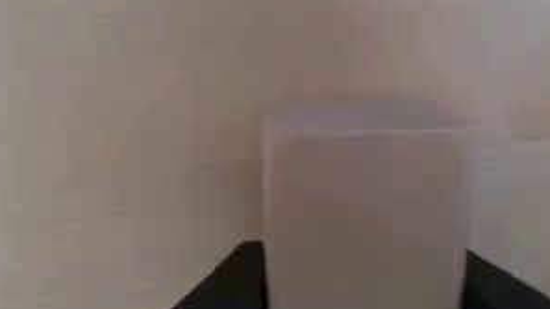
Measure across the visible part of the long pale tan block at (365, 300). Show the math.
Actual size ≈ 2.7 cm
Edges: (271, 300), (458, 300)
Size in the image = 458 - 271 = 187 px
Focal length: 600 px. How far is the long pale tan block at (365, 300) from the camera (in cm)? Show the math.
Distance from the camera = focal length * actual size / size in the image = 600 * 2.7 / 187 = 8.7 cm
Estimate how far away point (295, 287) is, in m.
0.086
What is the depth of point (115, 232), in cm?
10.5
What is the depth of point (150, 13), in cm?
9.8
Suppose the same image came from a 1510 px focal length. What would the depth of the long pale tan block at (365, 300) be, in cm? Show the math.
Distance from the camera = focal length * actual size / size in the image = 1510 * 2.7 / 187 = 21.8 cm
